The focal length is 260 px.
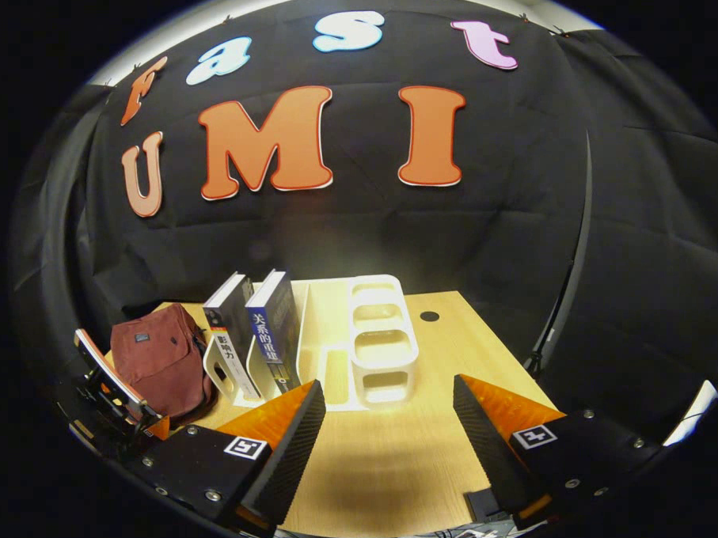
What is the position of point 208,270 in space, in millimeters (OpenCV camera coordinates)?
(-458, 3, 674)

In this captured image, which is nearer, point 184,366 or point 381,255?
point 184,366

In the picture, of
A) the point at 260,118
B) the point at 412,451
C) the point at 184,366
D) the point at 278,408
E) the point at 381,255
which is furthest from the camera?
the point at 381,255

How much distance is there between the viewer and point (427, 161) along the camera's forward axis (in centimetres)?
53.5

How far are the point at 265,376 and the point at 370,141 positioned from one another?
1.939ft

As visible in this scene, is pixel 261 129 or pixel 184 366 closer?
pixel 184 366

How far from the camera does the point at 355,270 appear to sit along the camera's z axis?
692 millimetres

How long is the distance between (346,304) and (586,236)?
2.548 feet

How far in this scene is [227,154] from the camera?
1.633 feet

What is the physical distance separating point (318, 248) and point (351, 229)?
4.07 inches

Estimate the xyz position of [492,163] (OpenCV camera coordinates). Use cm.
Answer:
(33.8, -31.2, 53.4)

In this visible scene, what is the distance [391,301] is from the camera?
452 mm

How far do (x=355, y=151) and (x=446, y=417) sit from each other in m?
0.63

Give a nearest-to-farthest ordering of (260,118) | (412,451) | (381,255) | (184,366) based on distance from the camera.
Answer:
(412,451) → (184,366) → (260,118) → (381,255)

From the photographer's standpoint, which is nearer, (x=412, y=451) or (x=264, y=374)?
(x=412, y=451)

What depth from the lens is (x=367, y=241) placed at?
647 mm

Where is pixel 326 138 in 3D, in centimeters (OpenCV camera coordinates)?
(-7.8, -33.4, 49.9)

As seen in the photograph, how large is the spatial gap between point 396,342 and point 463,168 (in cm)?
49.0

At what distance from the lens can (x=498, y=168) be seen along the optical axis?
21.27 inches

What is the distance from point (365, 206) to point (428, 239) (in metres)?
0.20

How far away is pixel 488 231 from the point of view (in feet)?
2.13

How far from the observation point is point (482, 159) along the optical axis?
0.53 metres

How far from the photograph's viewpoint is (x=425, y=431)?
0.32m
